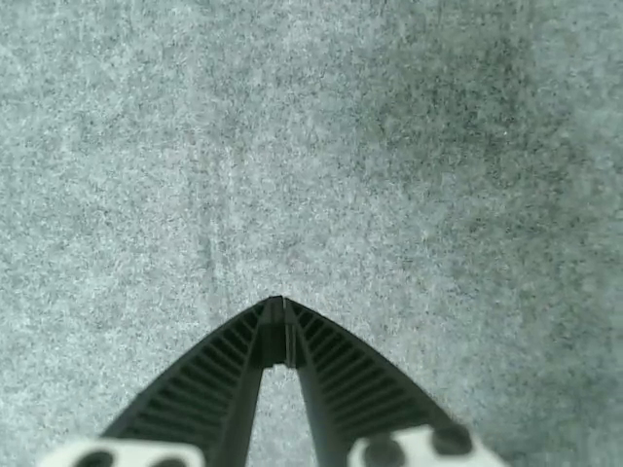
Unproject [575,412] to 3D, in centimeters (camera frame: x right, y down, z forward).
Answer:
(13.8, 9.2, 22.8)

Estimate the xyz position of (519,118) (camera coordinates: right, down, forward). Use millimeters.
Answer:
(98, -54, 205)

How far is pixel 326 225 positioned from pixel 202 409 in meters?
0.141

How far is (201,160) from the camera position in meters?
0.217

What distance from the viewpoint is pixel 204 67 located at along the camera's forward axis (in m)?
0.210

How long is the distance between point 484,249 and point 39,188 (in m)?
0.227

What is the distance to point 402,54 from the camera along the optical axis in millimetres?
204

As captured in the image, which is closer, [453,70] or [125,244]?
[453,70]

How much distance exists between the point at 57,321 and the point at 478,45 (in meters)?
0.254

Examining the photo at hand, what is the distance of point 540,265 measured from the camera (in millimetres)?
217

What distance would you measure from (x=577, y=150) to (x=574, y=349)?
9.9 cm

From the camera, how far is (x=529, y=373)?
0.743 feet

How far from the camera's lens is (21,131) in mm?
222

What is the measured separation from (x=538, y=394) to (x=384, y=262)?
10.6 centimetres

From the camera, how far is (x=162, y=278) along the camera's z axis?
23.0 centimetres

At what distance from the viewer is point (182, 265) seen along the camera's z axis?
22.8 cm

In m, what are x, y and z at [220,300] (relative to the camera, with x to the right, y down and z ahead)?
(-0.046, 0.034, 0.230)

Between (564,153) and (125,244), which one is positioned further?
(125,244)

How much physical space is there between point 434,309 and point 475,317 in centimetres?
2.1

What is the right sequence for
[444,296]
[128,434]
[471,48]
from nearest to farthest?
1. [128,434]
2. [471,48]
3. [444,296]

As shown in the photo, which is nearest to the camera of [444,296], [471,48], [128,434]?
[128,434]

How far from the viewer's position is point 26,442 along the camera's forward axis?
252 millimetres
